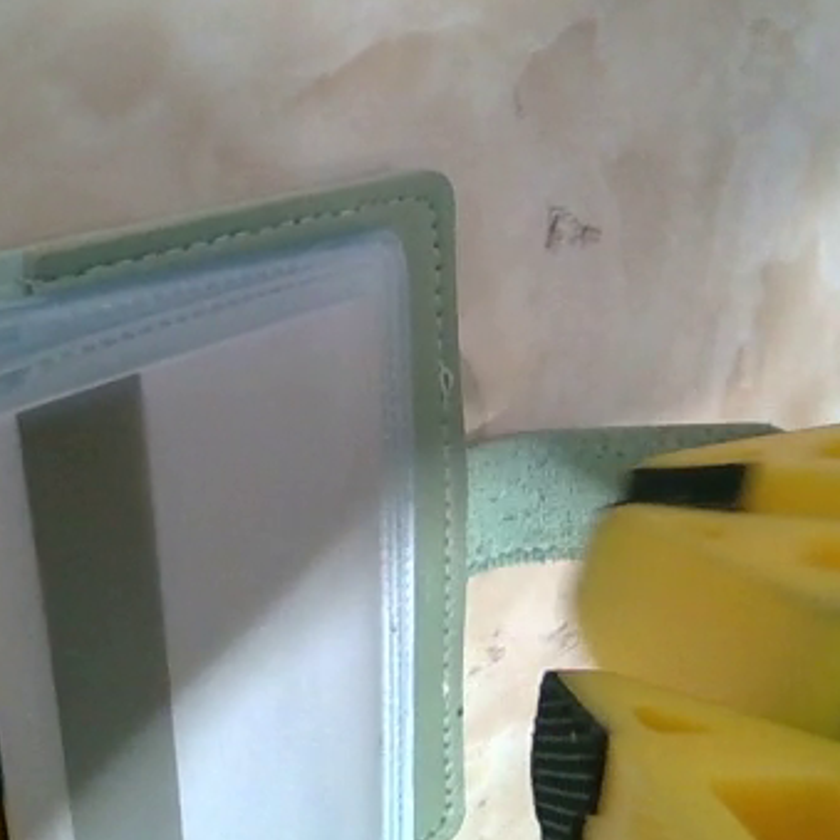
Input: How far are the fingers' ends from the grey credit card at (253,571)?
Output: Approx. 0.6 in.
